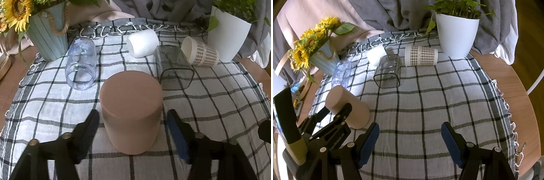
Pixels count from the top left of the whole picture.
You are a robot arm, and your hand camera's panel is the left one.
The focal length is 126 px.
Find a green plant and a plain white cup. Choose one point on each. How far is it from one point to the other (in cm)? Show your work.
Green plant: pixel (228, 37), depth ≈ 26.4 cm
Plain white cup: pixel (143, 43), depth ≈ 28.5 cm
Difference in the image plane ≈ 24.7 cm
Depth difference = 28.5 - 26.4 = 2.1 cm
Total distance = √(difference in the image plane² + depth difference²) = √(24.7² + 2.1²) = 24.8 cm
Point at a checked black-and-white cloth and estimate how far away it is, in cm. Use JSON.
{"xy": [215, 103], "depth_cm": 21.5}
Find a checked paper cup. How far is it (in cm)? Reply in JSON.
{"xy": [200, 52], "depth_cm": 25.8}
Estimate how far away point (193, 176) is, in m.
0.04
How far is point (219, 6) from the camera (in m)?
0.23
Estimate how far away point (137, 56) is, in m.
0.31
